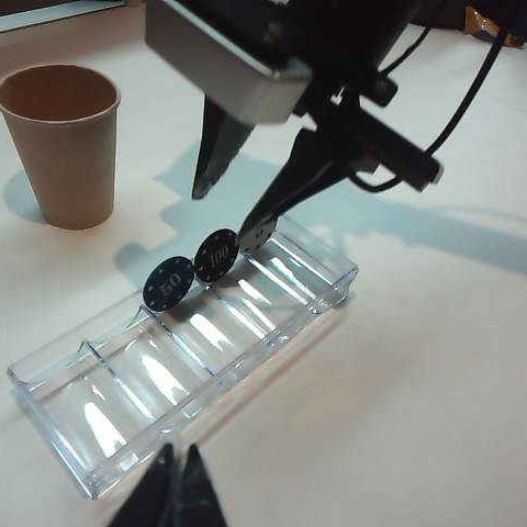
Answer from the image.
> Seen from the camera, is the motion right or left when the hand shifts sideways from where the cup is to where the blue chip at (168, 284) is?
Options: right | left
right
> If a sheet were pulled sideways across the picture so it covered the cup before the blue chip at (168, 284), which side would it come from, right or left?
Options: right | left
left
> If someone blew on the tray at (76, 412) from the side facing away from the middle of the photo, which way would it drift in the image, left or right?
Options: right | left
right
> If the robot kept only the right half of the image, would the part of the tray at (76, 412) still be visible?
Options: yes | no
no
